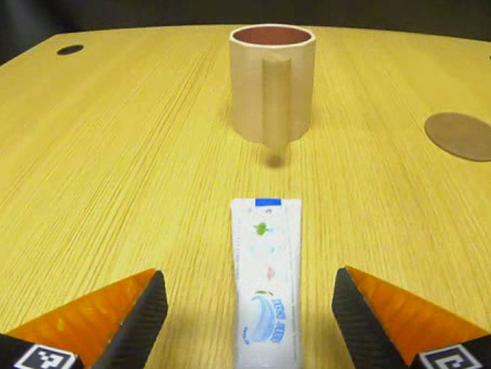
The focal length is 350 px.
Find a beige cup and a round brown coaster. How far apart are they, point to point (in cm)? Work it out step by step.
Beige cup: pixel (286, 111), depth ≈ 26.7 cm
Round brown coaster: pixel (460, 133), depth ≈ 32.2 cm
Offset in the image plane ≈ 19.3 cm
Depth offset = 32.2 - 26.7 = 5.5 cm
Straight-line distance = sqrt(offset in the image plane^2 + depth offset^2) = sqrt(19.3^2 + 5.5^2) = 20.1 cm
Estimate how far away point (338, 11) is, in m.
0.610
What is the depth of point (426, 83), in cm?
42.4
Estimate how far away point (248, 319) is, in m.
0.151
